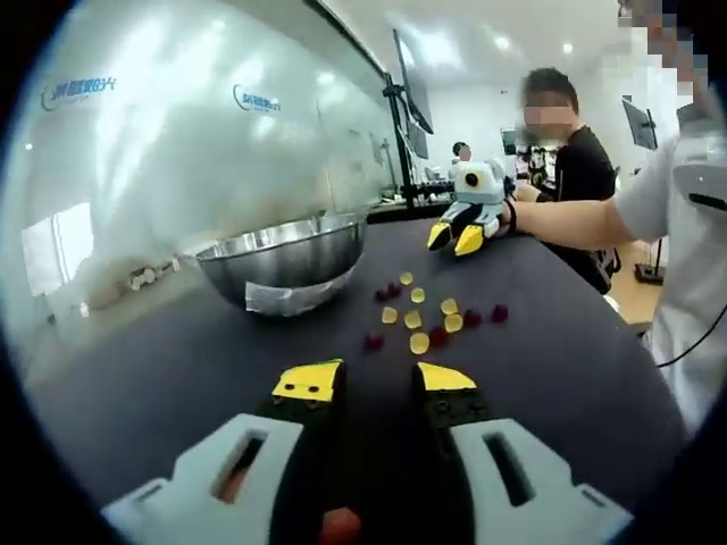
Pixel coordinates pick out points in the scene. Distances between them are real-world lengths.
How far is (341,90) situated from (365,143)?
499 millimetres

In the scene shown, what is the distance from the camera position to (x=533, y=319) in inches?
6.57

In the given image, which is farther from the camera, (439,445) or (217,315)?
(217,315)

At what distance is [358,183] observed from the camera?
1576 mm

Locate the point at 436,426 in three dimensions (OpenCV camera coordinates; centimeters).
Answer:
(2.1, 5.1, 6.2)

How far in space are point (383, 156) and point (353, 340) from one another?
7.323 feet

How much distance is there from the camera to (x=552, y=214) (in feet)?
1.121

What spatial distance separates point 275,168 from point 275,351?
2.633ft

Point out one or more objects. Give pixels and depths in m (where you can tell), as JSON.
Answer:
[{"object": "black shirt", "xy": [585, 170]}, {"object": "frosted glass wall", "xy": [170, 135]}, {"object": "stand", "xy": [399, 127]}, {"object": "black table", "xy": [205, 375], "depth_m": 0.160}, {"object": "steel bowl", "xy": [284, 257], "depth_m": 0.177}]

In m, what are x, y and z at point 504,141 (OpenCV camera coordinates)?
(1.825, -1.683, 2.573)

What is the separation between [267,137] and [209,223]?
0.399 metres

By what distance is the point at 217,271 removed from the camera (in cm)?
18.0

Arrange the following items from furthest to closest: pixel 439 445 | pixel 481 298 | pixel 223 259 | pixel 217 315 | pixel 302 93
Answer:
1. pixel 302 93
2. pixel 217 315
3. pixel 481 298
4. pixel 223 259
5. pixel 439 445

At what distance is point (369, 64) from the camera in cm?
174.3

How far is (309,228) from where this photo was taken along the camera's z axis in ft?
1.156

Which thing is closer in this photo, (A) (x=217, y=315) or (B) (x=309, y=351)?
(B) (x=309, y=351)

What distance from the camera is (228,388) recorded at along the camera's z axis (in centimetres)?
14.5

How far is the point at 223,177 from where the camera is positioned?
0.584 metres
